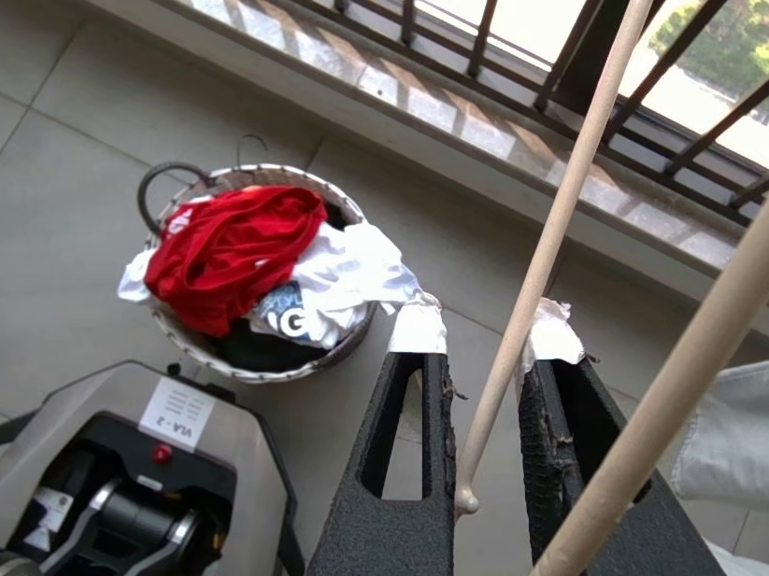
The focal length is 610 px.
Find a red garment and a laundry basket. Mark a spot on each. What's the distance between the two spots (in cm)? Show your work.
Red garment: at (225, 258), depth ≈ 90.2 cm
Laundry basket: at (266, 174), depth ≈ 101.2 cm
Offset in the image plane ≈ 15.7 cm
Depth offset = 101.2 − 90.2 = 11.0 cm
Straight-line distance = √(offset in the image plane² + depth offset²) = √(15.7² + 11.0²) = 19.2 cm
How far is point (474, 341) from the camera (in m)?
1.340
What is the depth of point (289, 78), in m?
1.212
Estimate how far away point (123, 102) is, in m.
1.351
